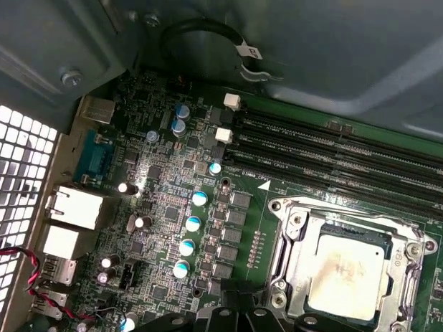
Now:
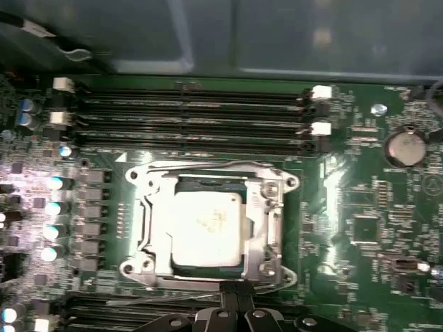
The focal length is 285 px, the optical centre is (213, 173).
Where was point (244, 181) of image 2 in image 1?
[390, 236]
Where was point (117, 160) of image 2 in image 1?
[260, 186]
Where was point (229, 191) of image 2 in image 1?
[373, 243]
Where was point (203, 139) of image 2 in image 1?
[350, 184]
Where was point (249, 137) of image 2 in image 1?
[395, 192]
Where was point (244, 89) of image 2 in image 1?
[398, 143]
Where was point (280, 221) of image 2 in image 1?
[416, 283]
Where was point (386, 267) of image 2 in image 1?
out of view
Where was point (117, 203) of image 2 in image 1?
[254, 231]
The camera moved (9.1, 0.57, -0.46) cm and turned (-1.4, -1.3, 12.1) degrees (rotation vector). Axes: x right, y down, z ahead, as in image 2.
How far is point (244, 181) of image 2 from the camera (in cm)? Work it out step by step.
Match in image 1: (390, 236)
Lens distortion: small
Without the rotation = (390, 236) rotated by (1.4, 1.3, -12.1) degrees = (407, 190)
Disparity in x = 407 - 244 = 163 px
Pixels from centre = 407 - 213 = 194 px
Depth = (focal length · move right - pixels from centre · move ahead) / disparity = (285 · 9.1 - 194 · (-0.46)) / 163 = (2593.5 - (-89.24)) / 163 = 2682.74 / 163 = 16.5 cm
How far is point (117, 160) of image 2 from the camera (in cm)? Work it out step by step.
Match in image 1: (260, 186)
Lens distortion: small
Without the rotation = (260, 186) rotated by (1.4, 1.3, -12.1) degrees = (268, 168)
Disparity in x = 268 - 117 = 151 px
Pixels from centre = 268 - 213 = 55 px
Depth = (focal length · move right - pixels from centre · move ahead) / disparity = (285 · 9.1 - 55 · (-0.46)) / 151 = (2593.5 - (-25.3)) / 151 = 2618.8 / 151 = 17.3 cm
